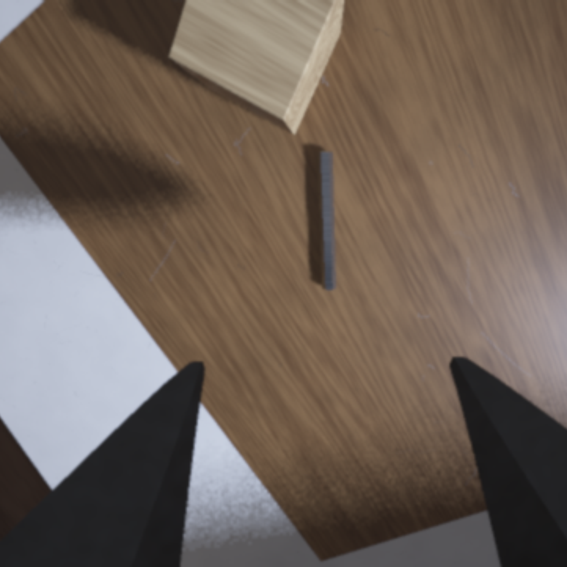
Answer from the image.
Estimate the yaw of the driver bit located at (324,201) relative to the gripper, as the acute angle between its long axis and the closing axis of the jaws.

~87 deg

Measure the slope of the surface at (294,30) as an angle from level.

~0 deg

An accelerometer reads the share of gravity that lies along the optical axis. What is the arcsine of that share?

~72 deg

